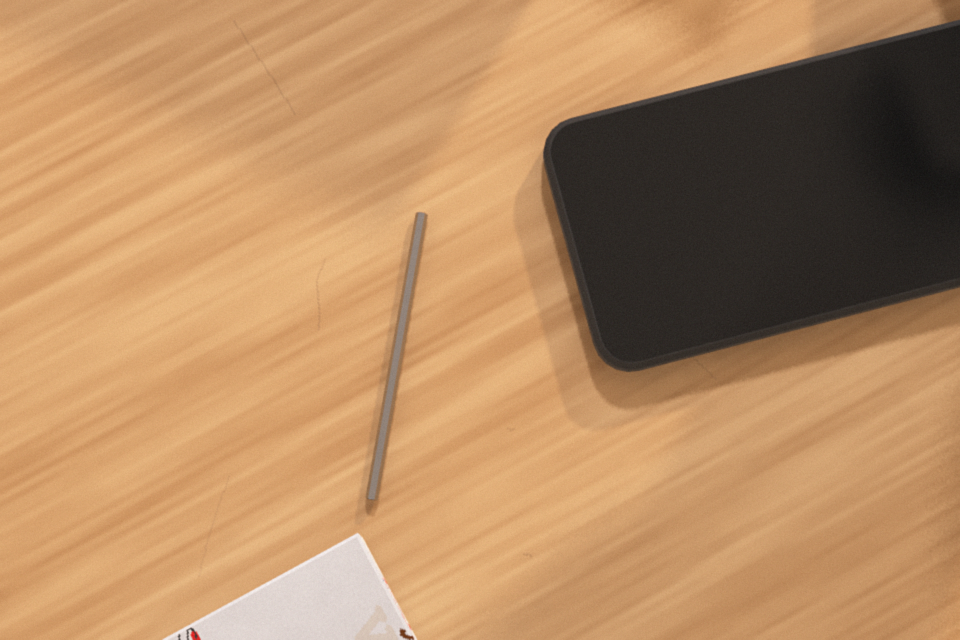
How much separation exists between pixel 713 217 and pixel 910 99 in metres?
0.07

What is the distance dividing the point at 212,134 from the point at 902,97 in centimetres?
19.9

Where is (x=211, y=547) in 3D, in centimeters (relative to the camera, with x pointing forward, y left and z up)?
(53.4, 7.5, -6.4)

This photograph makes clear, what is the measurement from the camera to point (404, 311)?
0.54 metres

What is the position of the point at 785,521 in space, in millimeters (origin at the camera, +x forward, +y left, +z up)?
(536, -86, -57)

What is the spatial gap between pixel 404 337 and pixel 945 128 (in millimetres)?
166

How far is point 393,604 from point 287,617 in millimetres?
28

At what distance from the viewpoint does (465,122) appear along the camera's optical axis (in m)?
0.56

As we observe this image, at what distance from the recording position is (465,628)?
53.1cm

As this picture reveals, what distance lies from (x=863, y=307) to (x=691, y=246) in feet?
0.17

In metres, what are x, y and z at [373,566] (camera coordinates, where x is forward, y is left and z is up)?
(0.507, 0.028, -0.065)

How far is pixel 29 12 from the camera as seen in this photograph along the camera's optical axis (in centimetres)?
56.0

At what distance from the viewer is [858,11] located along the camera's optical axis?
56.2 centimetres

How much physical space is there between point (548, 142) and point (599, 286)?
44mm

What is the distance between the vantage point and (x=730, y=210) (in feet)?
1.78

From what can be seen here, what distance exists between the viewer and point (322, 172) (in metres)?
0.55

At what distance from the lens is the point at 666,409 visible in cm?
54.1

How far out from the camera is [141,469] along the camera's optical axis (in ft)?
1.76
